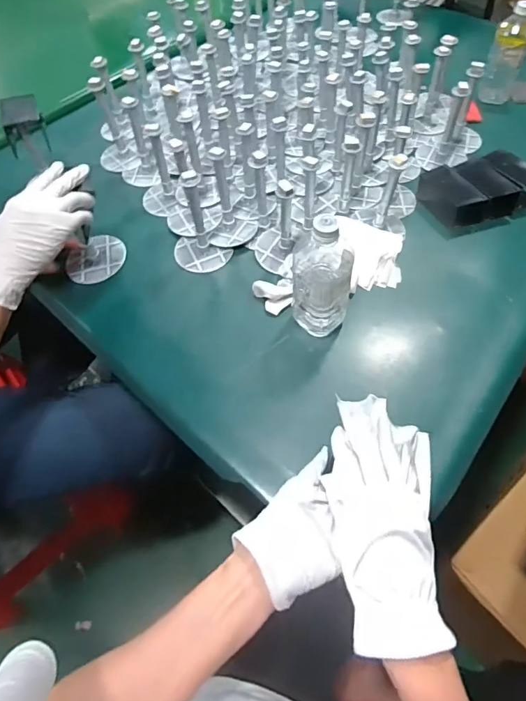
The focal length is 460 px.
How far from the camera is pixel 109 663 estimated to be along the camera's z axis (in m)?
0.438

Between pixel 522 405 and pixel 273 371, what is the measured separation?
2.833ft

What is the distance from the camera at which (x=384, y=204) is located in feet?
2.225

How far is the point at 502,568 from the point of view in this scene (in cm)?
86.6

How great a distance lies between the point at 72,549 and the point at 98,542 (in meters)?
0.059

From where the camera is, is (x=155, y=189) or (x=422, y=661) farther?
(x=155, y=189)

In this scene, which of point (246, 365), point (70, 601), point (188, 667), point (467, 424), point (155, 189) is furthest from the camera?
point (70, 601)

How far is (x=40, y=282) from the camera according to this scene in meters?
0.727

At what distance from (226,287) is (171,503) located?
2.495 feet

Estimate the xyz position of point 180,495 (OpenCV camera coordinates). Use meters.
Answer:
(-0.208, 0.348, 1.277)

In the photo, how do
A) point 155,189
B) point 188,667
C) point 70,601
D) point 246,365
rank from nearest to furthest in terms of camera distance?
1. point 188,667
2. point 246,365
3. point 155,189
4. point 70,601

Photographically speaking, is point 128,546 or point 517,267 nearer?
point 517,267

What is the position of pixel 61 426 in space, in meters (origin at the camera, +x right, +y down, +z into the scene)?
(-0.291, 0.099, 0.714)

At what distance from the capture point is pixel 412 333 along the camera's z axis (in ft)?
2.137

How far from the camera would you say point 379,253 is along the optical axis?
0.706m

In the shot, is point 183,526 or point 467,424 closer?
point 467,424

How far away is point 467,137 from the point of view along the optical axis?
839mm

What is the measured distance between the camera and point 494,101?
0.894 m

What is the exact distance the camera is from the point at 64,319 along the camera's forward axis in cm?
68.7

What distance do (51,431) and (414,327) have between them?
546mm

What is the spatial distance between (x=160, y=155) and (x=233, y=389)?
0.396m

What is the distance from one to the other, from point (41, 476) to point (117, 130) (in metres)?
0.603

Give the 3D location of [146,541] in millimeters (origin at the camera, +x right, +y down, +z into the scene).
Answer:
(-287, 451, 1272)
